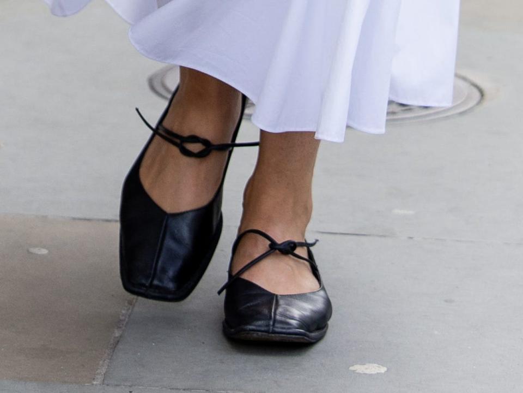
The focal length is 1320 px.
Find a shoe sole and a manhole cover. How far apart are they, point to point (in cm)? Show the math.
Shoe sole: at (274, 336), depth: about 122.5 cm
Manhole cover: at (394, 109), depth: about 200.6 cm
Gap across the image: about 32.3 cm
Depth gap = 200.6 - 122.5 = 78.1 cm
Straight-line distance = sqrt(gap across the image^2 + depth gap^2) = sqrt(32.3^2 + 78.1^2) = 84.5 cm
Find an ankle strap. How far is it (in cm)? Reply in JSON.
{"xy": [192, 140], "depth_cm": 127.5}
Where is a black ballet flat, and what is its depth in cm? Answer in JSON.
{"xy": [165, 234], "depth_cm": 126.4}
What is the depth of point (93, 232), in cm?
147.2
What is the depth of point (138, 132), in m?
1.806
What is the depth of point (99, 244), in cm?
144.5
